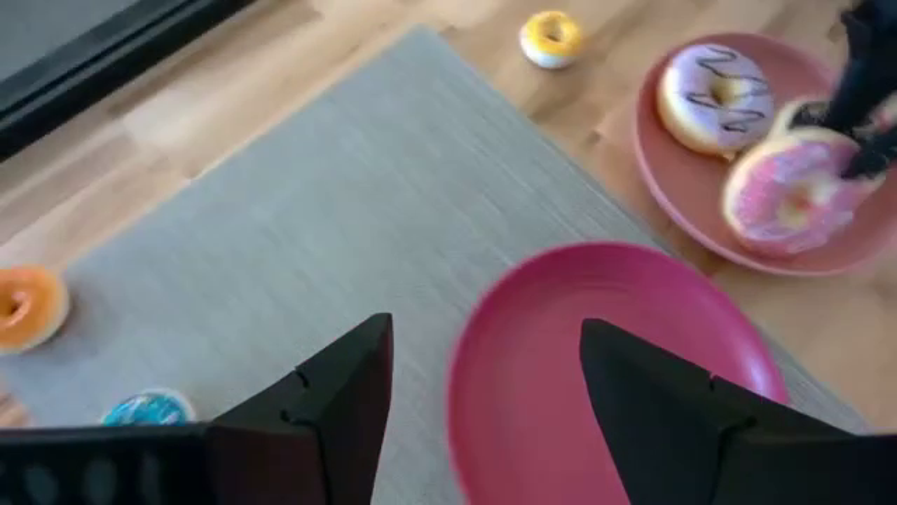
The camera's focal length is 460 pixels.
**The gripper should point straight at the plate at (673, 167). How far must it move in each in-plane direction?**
14.7 cm right; 0.5 cm up

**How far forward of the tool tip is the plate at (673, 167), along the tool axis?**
23.0 cm

